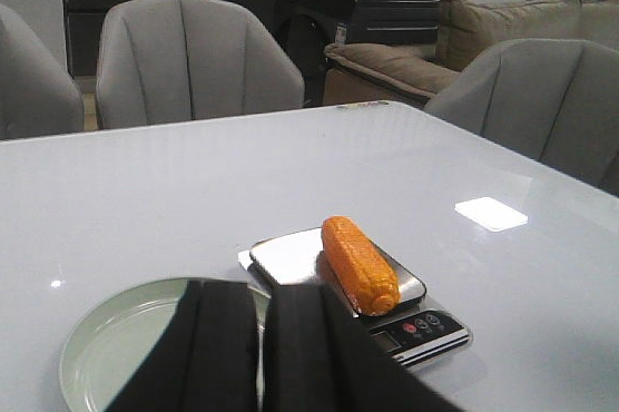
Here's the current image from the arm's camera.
<question>If the plate at (115, 335) were pushed to the left in the image, would it end up nearer the photo's centre?
[A] yes [B] no</question>
<answer>B</answer>
<question>To push the plate at (115, 335) off the nearer of the photo's left and right edges, which side of it do I poke, left or right?
[A] left [B] right</question>
<answer>B</answer>
